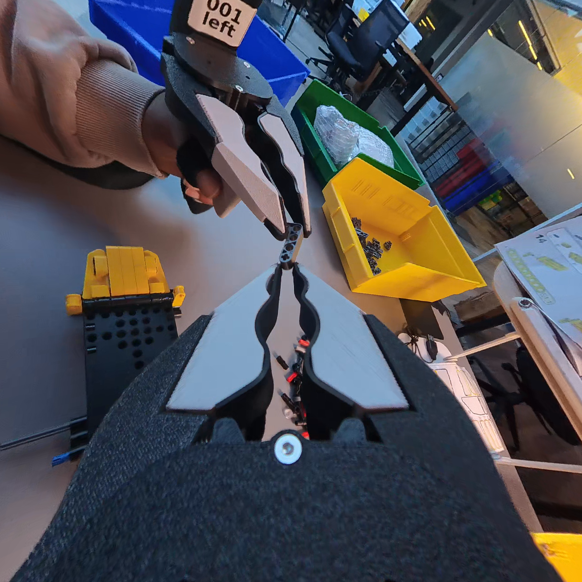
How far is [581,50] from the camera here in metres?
3.16

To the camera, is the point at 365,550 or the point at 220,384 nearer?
the point at 365,550

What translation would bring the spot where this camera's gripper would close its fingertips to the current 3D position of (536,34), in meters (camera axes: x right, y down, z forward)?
(3.635, -3.796, 3.469)

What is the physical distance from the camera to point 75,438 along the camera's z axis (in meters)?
0.14

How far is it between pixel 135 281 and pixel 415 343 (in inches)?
15.89

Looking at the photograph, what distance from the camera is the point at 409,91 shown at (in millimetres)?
4877

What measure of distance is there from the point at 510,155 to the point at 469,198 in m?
0.76

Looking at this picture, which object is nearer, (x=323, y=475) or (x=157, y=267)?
(x=323, y=475)

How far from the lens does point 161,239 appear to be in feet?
0.83

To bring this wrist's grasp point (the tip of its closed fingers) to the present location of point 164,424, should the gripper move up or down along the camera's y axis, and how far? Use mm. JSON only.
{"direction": "down", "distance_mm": 47}

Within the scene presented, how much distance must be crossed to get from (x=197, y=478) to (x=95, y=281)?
0.593 feet

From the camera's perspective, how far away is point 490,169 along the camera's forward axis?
3.91 meters

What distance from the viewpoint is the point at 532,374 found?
144.9cm

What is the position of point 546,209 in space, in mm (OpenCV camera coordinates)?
(3264, -1040, 3120)

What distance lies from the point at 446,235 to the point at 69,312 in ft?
2.05

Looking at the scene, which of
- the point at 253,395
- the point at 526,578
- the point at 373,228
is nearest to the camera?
the point at 526,578

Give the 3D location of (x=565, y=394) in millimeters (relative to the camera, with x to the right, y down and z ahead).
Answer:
(284, 107, 252)

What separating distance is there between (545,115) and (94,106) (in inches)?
205.30

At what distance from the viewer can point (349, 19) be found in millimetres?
2955

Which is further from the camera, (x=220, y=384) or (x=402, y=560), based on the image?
(x=220, y=384)

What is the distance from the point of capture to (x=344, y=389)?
6.8 cm

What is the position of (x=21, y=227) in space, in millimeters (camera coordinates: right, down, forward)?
(-210, -49, 190)

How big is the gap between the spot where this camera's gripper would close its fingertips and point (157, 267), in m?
0.12

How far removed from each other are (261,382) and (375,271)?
0.41 meters

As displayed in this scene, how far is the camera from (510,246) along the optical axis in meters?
0.33

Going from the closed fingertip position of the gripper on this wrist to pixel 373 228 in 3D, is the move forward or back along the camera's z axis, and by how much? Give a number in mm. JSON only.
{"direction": "forward", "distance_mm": 398}

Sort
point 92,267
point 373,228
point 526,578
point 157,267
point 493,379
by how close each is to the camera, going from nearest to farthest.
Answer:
point 526,578 → point 92,267 → point 157,267 → point 373,228 → point 493,379
